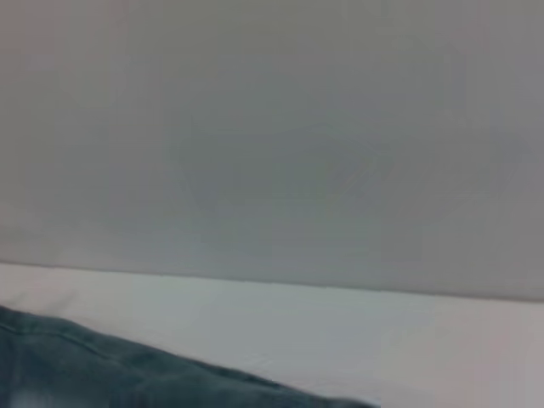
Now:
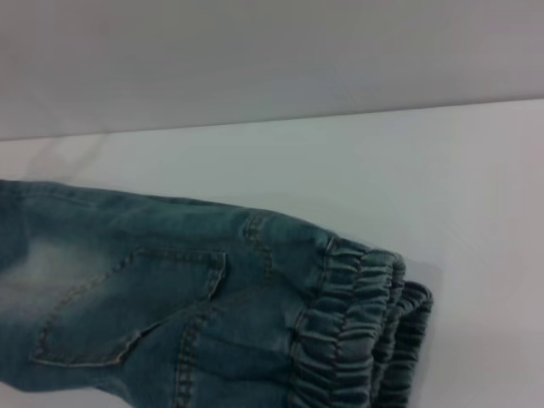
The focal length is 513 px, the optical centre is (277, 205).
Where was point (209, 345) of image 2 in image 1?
out of view
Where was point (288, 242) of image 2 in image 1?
out of view
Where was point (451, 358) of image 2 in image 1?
out of view
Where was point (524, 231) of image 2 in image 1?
out of view
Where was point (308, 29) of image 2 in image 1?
[449, 183]
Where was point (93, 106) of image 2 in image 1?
[143, 238]
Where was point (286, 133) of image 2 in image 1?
[386, 310]
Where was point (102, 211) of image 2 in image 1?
[123, 370]
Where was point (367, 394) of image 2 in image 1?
out of view
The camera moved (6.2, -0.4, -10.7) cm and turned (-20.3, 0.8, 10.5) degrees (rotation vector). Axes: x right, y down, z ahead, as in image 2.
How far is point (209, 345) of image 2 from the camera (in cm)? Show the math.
In image 1: out of view, so can't triangulate
Depth by eye ≈ 29.6 cm
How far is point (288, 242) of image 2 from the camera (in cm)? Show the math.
In image 1: out of view, so can't triangulate
Depth by eye ≈ 33.2 cm
